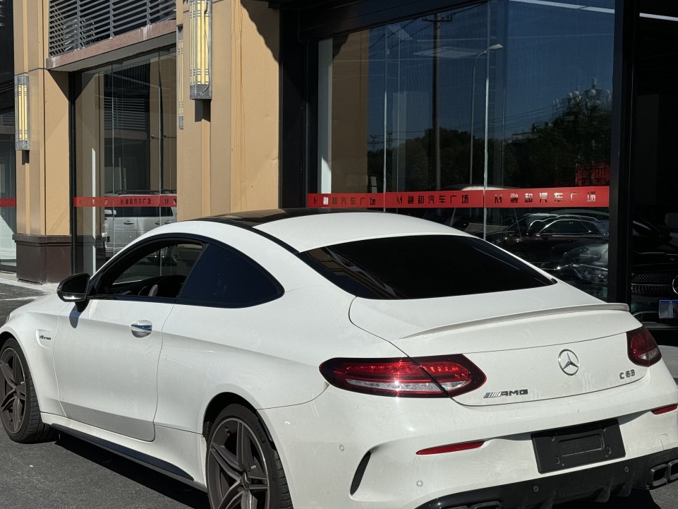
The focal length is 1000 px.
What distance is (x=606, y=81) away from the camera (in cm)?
936

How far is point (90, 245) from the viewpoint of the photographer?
61.3 ft

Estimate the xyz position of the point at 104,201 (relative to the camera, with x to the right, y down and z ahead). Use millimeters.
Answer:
(-4221, -953, 18069)

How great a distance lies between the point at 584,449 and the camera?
394 centimetres

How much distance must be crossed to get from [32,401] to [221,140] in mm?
7516

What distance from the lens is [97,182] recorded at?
1843cm

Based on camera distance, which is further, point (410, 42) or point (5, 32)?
point (5, 32)

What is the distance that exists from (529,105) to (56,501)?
6.60m

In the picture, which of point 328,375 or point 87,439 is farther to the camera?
point 87,439

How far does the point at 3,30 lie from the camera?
20.8 metres

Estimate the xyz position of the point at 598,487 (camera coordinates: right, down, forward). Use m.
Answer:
(1.02, 0.92, 3.95)

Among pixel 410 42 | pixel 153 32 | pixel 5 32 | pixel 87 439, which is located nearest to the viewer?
pixel 87 439

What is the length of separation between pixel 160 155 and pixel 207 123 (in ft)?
8.82

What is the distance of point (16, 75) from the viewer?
19.6 meters

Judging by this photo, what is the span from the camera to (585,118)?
9.58 meters

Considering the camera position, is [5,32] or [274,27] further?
[5,32]

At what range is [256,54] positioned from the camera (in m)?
13.1

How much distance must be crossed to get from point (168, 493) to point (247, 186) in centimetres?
812

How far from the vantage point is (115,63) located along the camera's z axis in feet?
57.9

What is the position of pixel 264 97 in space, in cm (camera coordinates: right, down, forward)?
(-98, -206, 1325)

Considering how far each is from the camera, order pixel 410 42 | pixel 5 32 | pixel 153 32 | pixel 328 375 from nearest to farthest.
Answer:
pixel 328 375 → pixel 410 42 → pixel 153 32 → pixel 5 32

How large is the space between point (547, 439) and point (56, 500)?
271 centimetres

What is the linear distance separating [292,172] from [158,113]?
3772mm
